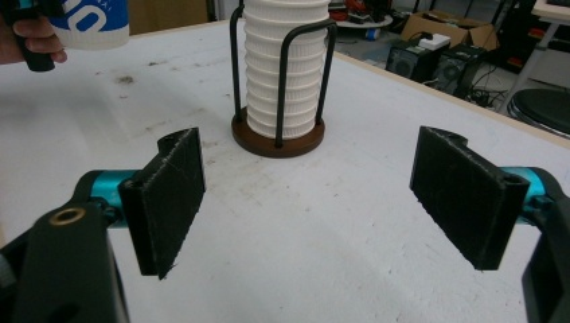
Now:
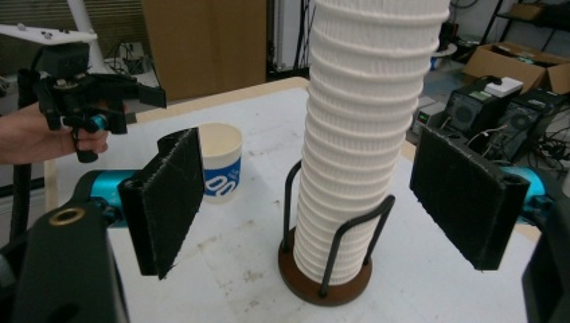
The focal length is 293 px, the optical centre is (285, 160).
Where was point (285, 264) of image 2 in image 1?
[240, 130]
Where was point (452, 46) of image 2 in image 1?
[388, 17]
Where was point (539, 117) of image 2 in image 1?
[466, 66]
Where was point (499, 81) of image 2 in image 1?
[430, 36]
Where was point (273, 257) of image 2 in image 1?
[227, 130]
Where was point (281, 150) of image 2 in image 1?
[228, 61]
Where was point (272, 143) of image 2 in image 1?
[218, 58]
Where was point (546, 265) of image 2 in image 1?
on the gripper
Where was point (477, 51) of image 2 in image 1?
[411, 19]
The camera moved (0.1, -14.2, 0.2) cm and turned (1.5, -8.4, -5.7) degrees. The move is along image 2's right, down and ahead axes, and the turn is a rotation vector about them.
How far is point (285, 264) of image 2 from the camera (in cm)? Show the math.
In image 1: (240, 130)
Lens distortion: small
Corrected for the turn = (240, 130) rotated by (-1.5, 8.4, 5.7) degrees = (286, 136)
Parallax in y = 136 - 264 = -128 px
Pixels from centre = 136 - 160 = -24 px
Depth = (focal length * move down - pixels from centre * move ahead) / parallax = (293 * (-14.2) - (-24) * 0.2) / (-128) = (-4160.6 - (-4.8)) / (-128) = -4155.8 / (-128) = 32.5 cm
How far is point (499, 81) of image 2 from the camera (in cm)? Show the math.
In image 1: (430, 36)
Lens distortion: small
Corrected for the turn = (430, 36) rotated by (-1.5, 8.4, 5.7) degrees = (499, 52)
Parallax in y = 52 - 81 = -29 px
Pixels from centre = 52 - 160 = -108 px
Depth = (focal length * move down - pixels from centre * move ahead) / parallax = (293 * (-14.2) - (-108) * 0.2) / (-29) = (-4160.6 - (-21.6)) / (-29) = -4139 / (-29) = 142.7 cm
